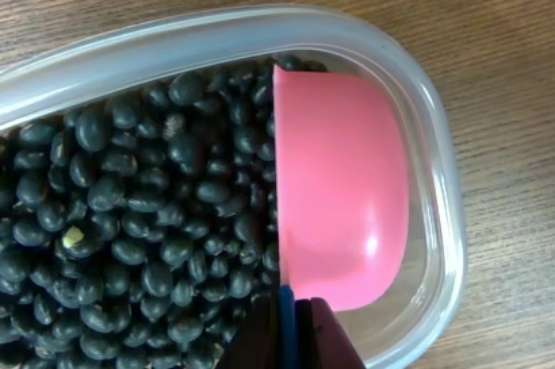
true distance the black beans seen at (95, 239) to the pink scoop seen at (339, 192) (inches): 3
